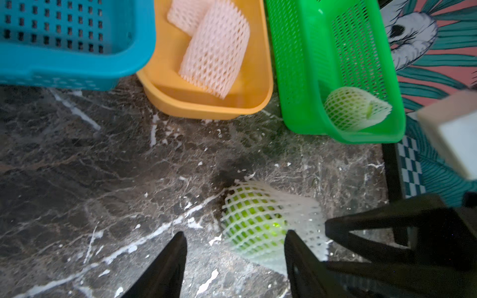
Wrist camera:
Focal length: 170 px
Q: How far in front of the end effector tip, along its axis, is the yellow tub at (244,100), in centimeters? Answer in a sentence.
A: Measured along the approach axis, the fingertips are short of the yellow tub at (244,100) by 19.7 cm.
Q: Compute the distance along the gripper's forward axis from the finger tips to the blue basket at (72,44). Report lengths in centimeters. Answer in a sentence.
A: The approach-axis offset between the TCP and the blue basket at (72,44) is 14.9 cm.
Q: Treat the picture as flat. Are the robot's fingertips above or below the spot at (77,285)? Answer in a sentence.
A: In the picture, the robot's fingertips are above the spot at (77,285).
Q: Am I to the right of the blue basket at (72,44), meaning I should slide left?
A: Yes.
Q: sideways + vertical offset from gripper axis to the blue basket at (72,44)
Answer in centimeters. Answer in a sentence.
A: To line the gripper up with the blue basket at (72,44) in its own frame, it should move 17.9 cm to the left and 9.8 cm up.
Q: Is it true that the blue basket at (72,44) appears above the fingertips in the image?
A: Yes.
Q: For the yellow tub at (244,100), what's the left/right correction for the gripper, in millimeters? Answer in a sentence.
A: The lateral move that lines the hand up with the yellow tub at (244,100) is 16 mm to the right.
